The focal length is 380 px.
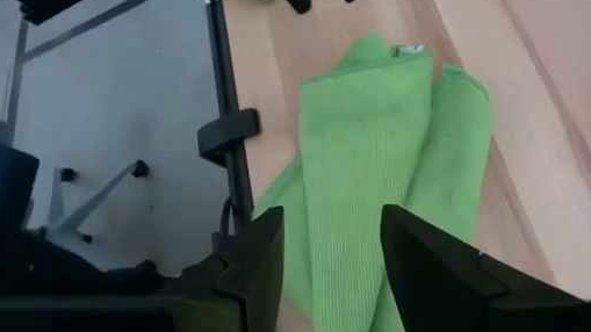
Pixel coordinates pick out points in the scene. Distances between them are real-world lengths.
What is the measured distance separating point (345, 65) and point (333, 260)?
14.5 cm

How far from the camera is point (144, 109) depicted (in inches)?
58.78

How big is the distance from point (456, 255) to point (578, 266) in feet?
0.66

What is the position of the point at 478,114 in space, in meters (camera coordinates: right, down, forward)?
(0.118, -0.033, 0.241)

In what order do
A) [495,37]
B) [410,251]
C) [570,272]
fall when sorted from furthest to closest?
[495,37] > [570,272] > [410,251]

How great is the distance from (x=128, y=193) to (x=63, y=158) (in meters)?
0.43

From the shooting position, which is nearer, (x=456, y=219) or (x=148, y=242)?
(x=456, y=219)

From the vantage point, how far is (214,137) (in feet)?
1.08

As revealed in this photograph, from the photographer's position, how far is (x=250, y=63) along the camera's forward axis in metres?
0.35

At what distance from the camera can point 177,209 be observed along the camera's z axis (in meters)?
1.30

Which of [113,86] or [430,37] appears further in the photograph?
[113,86]

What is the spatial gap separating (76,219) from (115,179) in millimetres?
188

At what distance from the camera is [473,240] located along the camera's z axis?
0.24m

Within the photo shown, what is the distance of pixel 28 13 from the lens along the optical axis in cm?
47.8

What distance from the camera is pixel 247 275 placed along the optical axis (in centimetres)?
6.6

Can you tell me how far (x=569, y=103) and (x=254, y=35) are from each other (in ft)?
0.85

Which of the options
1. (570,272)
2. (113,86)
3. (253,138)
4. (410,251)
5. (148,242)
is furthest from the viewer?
(113,86)

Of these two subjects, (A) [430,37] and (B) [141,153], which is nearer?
(A) [430,37]

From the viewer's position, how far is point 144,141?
144.2 cm

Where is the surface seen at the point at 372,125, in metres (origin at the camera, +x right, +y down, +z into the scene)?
(0.053, -0.028, 0.262)

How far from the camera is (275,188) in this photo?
0.975 ft

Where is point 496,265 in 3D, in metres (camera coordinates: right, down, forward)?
(0.037, 0.018, 0.069)

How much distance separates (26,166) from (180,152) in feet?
1.62
